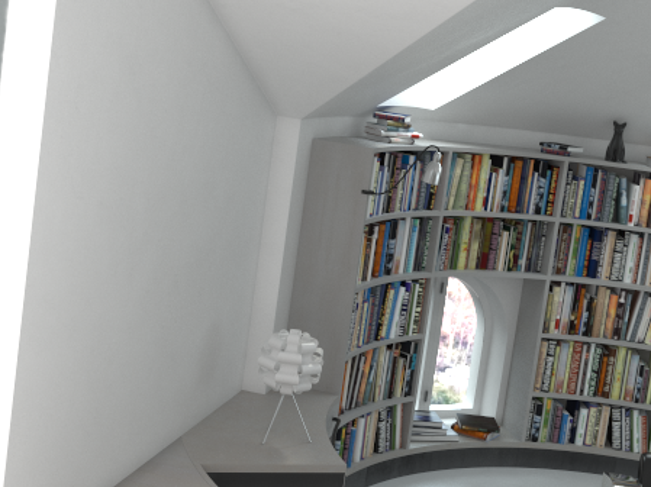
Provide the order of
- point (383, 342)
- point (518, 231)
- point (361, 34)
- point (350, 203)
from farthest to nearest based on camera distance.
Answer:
1. point (518, 231)
2. point (383, 342)
3. point (350, 203)
4. point (361, 34)

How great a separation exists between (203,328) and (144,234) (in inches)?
41.1

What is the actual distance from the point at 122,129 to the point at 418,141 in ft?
10.5

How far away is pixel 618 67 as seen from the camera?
24.9 feet

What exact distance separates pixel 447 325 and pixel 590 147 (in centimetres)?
2045

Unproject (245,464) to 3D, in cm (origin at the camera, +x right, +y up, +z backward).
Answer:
(-35, -98, -579)

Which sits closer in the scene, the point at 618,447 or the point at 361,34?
the point at 361,34

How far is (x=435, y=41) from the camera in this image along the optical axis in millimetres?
5674

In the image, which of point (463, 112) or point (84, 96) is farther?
point (463, 112)

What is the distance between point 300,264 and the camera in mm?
7025

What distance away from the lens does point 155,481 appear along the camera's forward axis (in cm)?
544

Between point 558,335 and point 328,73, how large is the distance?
3140mm

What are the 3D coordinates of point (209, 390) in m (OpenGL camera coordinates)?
(-0.56, -0.72, -6.36)

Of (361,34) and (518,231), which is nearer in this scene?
(361,34)

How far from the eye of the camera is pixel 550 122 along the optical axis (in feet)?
27.0

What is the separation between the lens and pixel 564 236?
27.1 feet

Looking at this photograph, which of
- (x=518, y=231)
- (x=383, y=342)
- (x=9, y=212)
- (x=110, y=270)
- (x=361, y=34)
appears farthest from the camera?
(x=518, y=231)

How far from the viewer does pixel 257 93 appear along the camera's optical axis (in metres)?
6.27

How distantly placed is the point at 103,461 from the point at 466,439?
3595 mm

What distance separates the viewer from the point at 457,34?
5.77 metres

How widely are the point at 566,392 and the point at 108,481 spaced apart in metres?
4.01

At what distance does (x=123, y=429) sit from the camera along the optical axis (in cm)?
533

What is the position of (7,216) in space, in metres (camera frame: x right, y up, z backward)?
(-1.03, 0.09, -4.22)
